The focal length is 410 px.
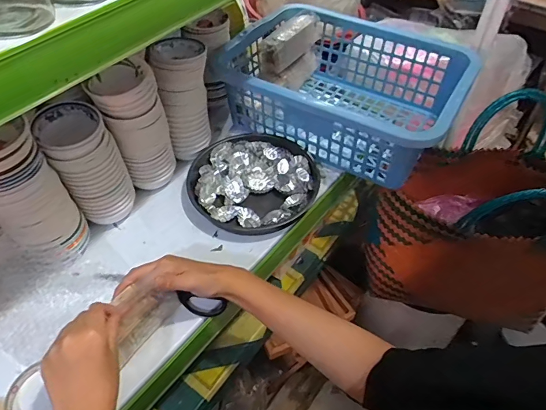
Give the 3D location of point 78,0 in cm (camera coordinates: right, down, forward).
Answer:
(-17.2, -18.1, 36.3)

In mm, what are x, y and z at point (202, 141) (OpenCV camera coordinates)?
(-124, -113, 726)

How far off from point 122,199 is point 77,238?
8.4 cm

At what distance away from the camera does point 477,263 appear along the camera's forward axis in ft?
2.298

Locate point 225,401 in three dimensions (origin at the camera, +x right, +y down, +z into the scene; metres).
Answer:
(-0.094, 0.391, 0.817)

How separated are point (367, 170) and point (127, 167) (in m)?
0.393

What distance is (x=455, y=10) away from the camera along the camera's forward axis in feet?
5.455

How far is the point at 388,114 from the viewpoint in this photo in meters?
0.834

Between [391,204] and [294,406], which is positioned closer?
[391,204]

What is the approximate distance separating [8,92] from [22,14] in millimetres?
76

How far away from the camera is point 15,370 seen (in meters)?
0.502

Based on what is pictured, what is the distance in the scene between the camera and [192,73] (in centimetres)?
64.3

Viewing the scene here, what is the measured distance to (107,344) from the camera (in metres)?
0.412

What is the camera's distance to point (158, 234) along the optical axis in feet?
2.105

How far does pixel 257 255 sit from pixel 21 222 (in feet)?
1.039

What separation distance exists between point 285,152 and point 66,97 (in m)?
0.356

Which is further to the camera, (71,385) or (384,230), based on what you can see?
(384,230)

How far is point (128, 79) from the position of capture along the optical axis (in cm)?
57.4

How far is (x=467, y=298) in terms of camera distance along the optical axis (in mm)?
777

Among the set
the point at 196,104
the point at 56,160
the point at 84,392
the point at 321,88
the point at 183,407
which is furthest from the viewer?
the point at 321,88

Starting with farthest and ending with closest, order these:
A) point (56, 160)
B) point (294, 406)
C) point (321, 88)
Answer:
point (294, 406) → point (321, 88) → point (56, 160)

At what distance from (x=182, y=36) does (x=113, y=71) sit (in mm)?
198

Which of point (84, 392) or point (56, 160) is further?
point (56, 160)
